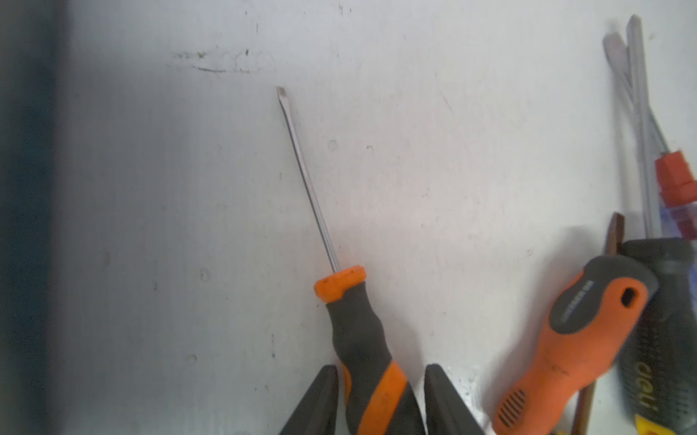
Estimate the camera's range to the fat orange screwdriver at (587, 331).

9.4 centimeters

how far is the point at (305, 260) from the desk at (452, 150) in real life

7.9 centimeters

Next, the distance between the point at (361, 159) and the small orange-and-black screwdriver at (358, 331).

6.4 centimeters

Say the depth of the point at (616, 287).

9.5 centimeters

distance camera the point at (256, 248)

9.7 centimeters

